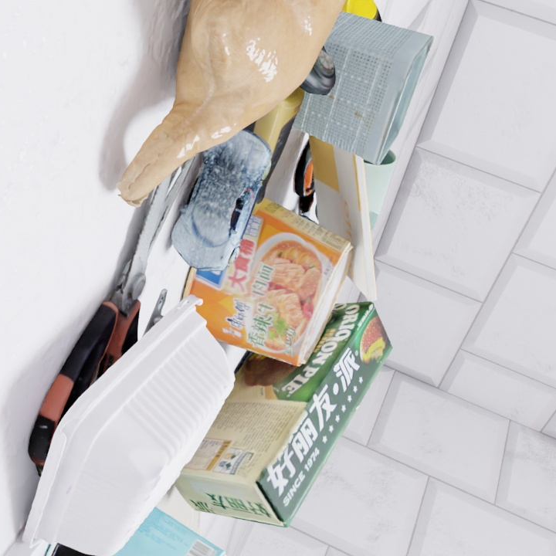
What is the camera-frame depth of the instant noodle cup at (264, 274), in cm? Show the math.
Opposite edges: (298, 214), (232, 345)
Real size parallel to the image plane ≈ 13.3 cm
Apparent size = √((298 - 232)² + (345 - 214)²) = 147 px
Focal length ≈ 710 px
Distance from the camera = focal length · real size / apparent size = 710 · 13.3 / 147 = 64.2 cm
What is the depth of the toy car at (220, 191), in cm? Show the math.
Opposite edges: (247, 130), (193, 268)
Real size parallel to the image plane ≈ 10.4 cm
Apparent size = √((247 - 193)² + (268 - 130)²) = 148 px
Distance from the camera = focal length · real size / apparent size = 710 · 10.4 / 148 = 49.9 cm
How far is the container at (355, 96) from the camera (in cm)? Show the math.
Opposite edges: (388, 24), (339, 148)
Real size parallel to the image plane ≈ 10.8 cm
Apparent size = √((388 - 339)² + (148 - 24)²) = 133 px
Distance from the camera = focal length · real size / apparent size = 710 · 10.8 / 133 = 57.7 cm
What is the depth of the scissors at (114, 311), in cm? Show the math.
Opposite edges: (193, 161), (35, 466)
Real size parallel to the image plane ≈ 22.2 cm
Apparent size = √((193 - 35)² + (466 - 161)²) = 343 px
Distance from the camera = focal length · real size / apparent size = 710 · 22.2 / 343 = 46.0 cm
